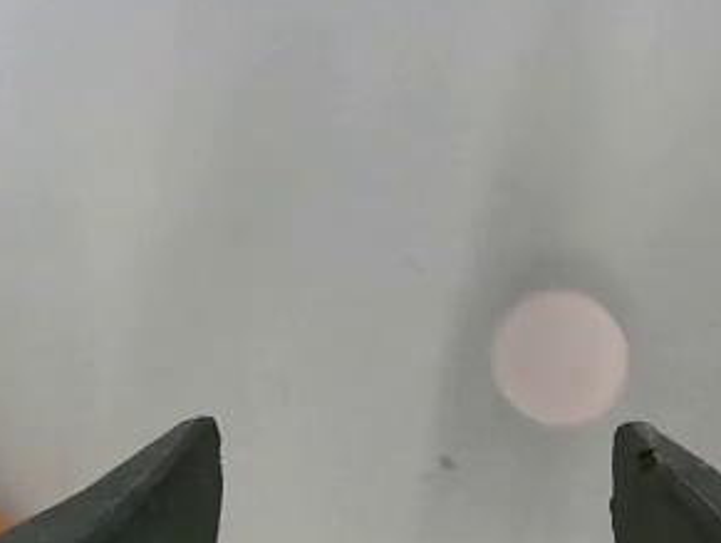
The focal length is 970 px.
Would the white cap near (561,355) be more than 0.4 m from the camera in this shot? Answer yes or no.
No

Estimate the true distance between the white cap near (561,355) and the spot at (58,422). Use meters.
0.170 m

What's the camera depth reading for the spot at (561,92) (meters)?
0.304 m

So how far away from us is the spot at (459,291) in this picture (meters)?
0.303 m

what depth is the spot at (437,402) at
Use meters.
0.299 m

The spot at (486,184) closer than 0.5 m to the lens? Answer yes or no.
Yes

